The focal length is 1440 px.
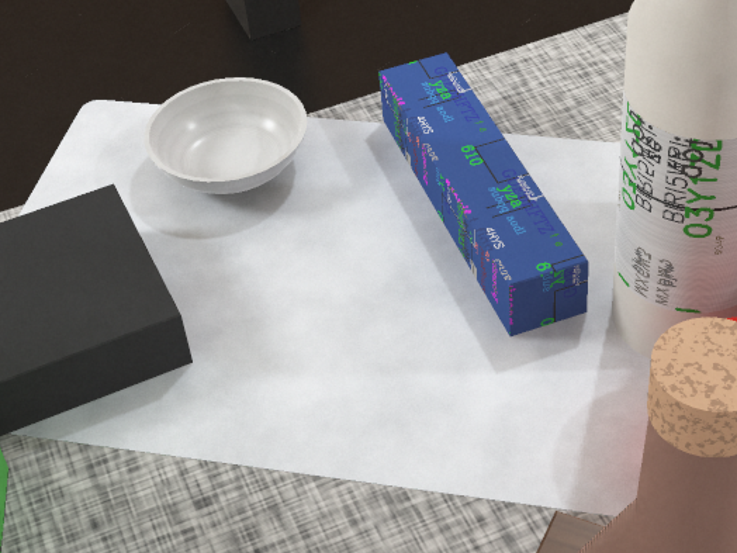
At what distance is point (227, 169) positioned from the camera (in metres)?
0.867

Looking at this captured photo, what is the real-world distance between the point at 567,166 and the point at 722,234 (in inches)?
7.62

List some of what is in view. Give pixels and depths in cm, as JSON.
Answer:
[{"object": "box", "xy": [484, 196], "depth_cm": 77.8}, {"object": "bowl", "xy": [225, 134], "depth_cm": 89.0}]

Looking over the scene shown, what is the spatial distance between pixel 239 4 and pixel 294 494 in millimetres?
1945

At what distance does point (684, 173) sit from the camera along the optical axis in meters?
0.644

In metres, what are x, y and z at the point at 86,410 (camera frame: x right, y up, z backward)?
(-0.146, -0.069, -0.745)

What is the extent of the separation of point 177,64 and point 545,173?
1.764 metres

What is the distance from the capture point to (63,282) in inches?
29.91

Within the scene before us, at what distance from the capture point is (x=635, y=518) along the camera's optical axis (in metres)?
0.385

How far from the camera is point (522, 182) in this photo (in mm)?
784

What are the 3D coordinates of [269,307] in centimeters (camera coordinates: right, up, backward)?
(-5.4, -1.7, -78.7)

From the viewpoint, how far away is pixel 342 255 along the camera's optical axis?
0.812m

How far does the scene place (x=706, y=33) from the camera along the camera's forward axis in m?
0.597

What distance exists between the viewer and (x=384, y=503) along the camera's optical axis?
68.9cm
